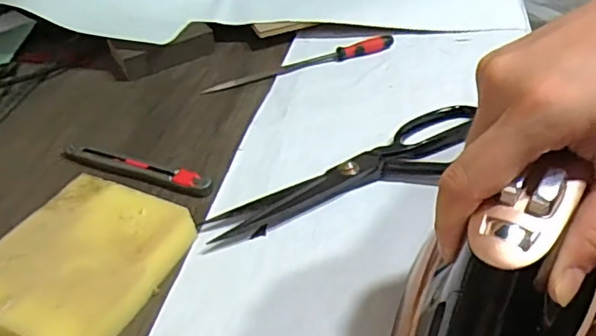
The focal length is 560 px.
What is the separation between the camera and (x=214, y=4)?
632 millimetres

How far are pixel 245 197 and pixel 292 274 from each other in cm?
7.9

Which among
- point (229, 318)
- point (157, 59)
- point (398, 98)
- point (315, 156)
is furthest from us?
point (157, 59)

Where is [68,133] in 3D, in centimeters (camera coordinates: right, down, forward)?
(-20.0, -3.0, 48.5)

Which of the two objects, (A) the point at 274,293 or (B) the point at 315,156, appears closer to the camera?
(A) the point at 274,293

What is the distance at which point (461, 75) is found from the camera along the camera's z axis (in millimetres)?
520

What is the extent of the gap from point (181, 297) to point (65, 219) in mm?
105

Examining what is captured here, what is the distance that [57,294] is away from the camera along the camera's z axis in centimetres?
33.4

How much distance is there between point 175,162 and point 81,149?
8.4cm

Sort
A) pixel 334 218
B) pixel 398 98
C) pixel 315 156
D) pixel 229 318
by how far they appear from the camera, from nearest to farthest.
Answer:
pixel 229 318 → pixel 334 218 → pixel 315 156 → pixel 398 98

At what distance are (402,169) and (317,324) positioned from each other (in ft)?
0.466

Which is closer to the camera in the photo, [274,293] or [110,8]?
[274,293]

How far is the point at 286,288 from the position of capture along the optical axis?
354mm

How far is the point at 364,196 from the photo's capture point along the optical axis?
16.31 inches

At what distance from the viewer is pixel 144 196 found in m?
0.398

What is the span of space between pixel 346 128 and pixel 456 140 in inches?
3.57

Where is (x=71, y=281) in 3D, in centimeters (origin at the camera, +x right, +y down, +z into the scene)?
(-14.0, 7.0, 34.4)

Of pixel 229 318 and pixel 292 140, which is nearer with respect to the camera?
pixel 229 318

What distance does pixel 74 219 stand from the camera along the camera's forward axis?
15.16 inches

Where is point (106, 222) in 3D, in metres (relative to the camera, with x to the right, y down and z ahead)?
(-0.132, 0.037, 0.382)

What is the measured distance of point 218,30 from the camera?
1.939 ft

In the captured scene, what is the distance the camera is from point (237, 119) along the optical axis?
1.639 feet

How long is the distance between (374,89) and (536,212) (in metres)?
0.319
